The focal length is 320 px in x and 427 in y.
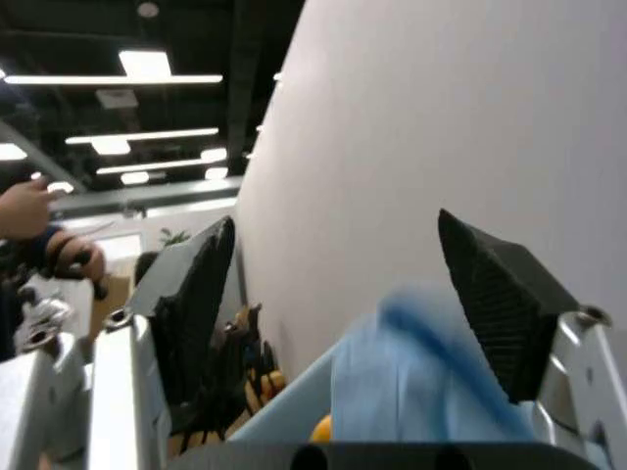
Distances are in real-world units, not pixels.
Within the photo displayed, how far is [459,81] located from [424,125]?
159mm

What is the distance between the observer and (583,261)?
1.961ft

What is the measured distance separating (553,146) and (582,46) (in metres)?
0.136

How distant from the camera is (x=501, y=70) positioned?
28.88 inches

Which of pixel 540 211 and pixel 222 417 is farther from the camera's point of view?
pixel 222 417

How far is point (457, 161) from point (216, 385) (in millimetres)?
1583

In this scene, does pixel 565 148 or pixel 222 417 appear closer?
pixel 565 148

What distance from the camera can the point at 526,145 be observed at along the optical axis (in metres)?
0.684

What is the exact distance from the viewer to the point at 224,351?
194.0 centimetres

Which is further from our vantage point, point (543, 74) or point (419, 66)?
point (419, 66)

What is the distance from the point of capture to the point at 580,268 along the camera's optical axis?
60.4 centimetres

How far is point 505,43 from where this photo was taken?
72.2cm

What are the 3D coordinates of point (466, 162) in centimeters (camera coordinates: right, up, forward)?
(41.4, 15.0, 84.0)

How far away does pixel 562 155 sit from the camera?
61.5 centimetres

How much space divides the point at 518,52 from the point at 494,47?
70 mm

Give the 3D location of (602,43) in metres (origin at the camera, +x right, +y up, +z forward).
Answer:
(0.505, 0.251, 0.546)

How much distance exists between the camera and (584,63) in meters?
0.572

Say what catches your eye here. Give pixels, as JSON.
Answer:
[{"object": "shirt", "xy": [411, 362]}]
